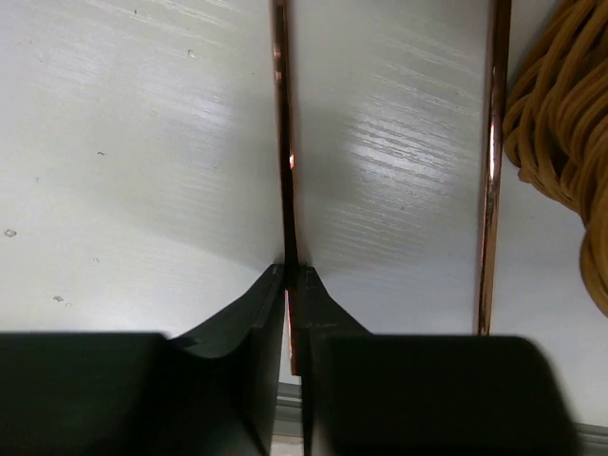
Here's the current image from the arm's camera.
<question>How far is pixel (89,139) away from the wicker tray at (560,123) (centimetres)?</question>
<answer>Best guess: 12.4 centimetres.</answer>
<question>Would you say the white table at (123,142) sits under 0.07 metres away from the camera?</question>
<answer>no</answer>
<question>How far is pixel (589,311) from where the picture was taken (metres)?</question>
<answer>Around 0.169 metres.</answer>
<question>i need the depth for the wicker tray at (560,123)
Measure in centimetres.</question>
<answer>I'd estimate 8.0 centimetres.</answer>
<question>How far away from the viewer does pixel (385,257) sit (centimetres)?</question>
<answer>It's about 14.5 centimetres away.</answer>
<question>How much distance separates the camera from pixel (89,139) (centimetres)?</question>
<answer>11.1 centimetres from the camera.</answer>
